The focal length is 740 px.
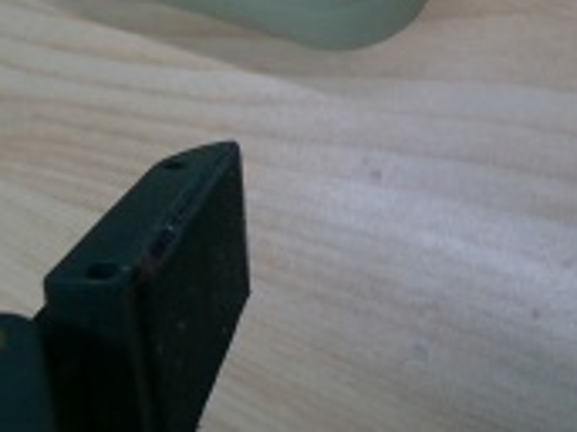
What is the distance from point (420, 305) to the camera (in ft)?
0.467

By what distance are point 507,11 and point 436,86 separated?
2.8 centimetres

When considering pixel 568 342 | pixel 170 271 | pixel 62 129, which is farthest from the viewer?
pixel 62 129

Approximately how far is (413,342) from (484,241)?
0.082ft

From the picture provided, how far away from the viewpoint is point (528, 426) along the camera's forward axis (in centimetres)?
12.5

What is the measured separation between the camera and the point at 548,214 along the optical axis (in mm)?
142

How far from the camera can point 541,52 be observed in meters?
0.162

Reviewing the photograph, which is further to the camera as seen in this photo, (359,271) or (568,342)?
(359,271)

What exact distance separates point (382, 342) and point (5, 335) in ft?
0.271

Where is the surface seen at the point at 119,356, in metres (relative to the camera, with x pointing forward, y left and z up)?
(0.073, 0.015, -0.013)

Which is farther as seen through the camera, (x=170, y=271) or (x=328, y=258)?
(x=328, y=258)

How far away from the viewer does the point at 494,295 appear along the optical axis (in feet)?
0.454

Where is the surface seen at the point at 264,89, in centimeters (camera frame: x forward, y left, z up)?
(18.1, 0.5, 3.1)

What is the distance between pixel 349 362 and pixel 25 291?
0.076m

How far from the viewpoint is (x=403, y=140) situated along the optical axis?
162 millimetres

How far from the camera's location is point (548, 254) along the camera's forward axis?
0.138 meters

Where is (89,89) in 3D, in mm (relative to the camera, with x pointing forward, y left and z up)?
(199, 50, 33)

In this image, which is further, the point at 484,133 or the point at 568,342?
the point at 484,133

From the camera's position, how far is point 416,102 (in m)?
0.165

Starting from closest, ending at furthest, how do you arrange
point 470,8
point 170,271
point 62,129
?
point 170,271
point 470,8
point 62,129

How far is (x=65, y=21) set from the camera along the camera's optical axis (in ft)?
0.706

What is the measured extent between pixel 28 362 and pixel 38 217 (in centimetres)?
12.0

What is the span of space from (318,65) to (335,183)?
0.035 m
